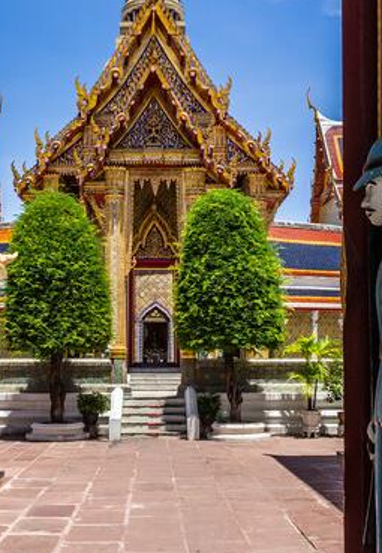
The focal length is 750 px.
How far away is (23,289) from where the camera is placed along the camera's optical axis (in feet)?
46.9

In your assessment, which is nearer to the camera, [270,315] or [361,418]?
[361,418]

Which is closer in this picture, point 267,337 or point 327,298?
point 267,337

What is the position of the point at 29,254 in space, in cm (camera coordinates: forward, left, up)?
(1436, 314, 44)

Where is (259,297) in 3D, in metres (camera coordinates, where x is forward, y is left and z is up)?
(14.63, -1.33, -0.39)

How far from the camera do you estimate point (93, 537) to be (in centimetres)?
649

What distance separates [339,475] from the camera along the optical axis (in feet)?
32.6

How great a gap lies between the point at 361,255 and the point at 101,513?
17.3 feet

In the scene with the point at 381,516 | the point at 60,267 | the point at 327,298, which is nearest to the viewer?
the point at 381,516

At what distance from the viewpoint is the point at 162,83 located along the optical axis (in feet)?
56.5

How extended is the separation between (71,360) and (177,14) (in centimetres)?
1207

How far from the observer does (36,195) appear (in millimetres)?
15337

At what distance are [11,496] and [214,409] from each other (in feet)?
20.7

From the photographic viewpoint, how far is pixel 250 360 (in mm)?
16164

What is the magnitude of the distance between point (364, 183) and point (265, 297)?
473 inches

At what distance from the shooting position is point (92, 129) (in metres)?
17.4

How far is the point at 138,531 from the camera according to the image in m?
6.74

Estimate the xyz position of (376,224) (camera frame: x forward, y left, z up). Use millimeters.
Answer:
(2784, -684, 196)

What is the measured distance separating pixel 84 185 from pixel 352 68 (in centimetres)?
1459

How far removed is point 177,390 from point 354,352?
1346cm

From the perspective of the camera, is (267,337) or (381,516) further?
(267,337)

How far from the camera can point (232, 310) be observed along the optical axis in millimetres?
14362

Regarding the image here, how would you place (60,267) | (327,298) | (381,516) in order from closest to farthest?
1. (381,516)
2. (60,267)
3. (327,298)
